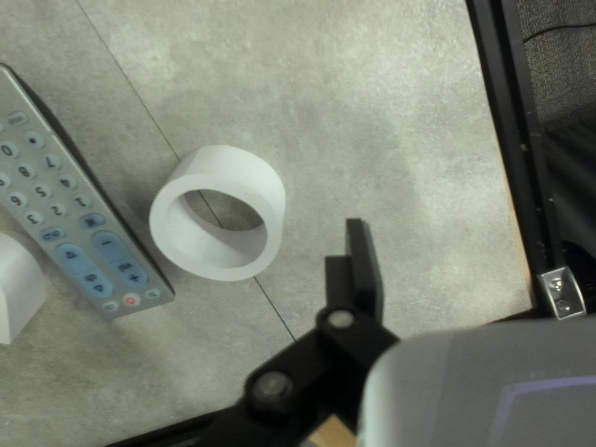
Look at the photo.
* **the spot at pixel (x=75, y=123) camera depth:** 25cm
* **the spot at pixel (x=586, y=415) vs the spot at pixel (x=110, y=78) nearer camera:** the spot at pixel (x=586, y=415)
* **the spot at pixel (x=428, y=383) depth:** 7cm
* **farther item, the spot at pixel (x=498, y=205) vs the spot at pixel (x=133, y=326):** the spot at pixel (x=133, y=326)
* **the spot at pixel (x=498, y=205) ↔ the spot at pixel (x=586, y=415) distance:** 21cm
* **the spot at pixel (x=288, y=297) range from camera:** 30cm
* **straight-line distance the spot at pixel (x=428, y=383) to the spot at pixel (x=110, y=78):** 22cm
